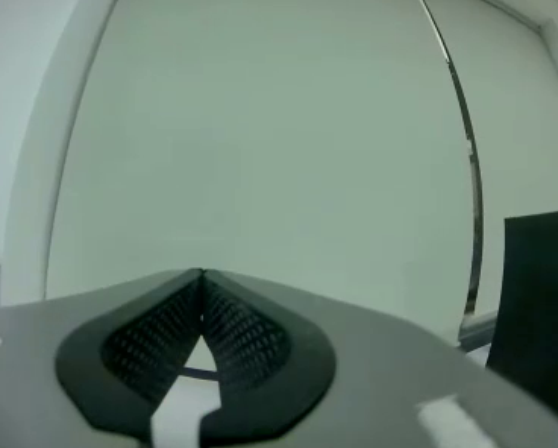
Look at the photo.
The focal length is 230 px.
**I want to know how far point column 44, row 88 is from the camera.**
0.416 m

**How far is point column 61, row 76 to point column 325, row 145?**
1.040 m

**depth from camera for point column 61, row 76**
0.470 m

